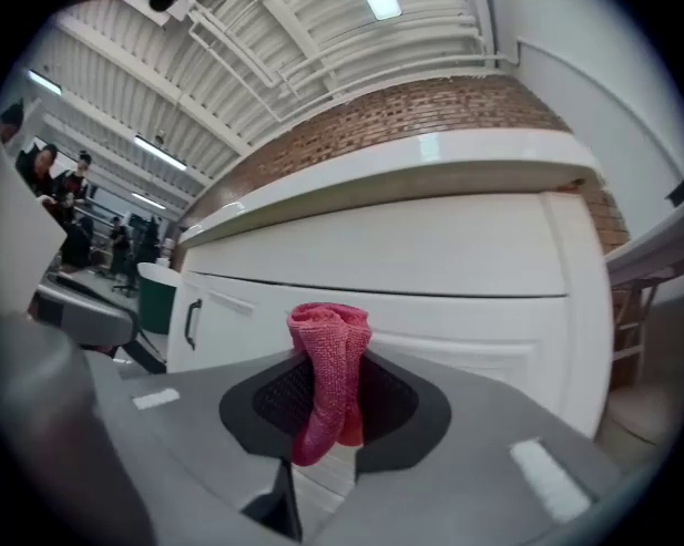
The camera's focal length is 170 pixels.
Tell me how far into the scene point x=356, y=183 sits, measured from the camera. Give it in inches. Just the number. 5.9
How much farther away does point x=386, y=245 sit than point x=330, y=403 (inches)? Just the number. 2.6
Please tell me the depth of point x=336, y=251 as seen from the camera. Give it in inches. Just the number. 7.2
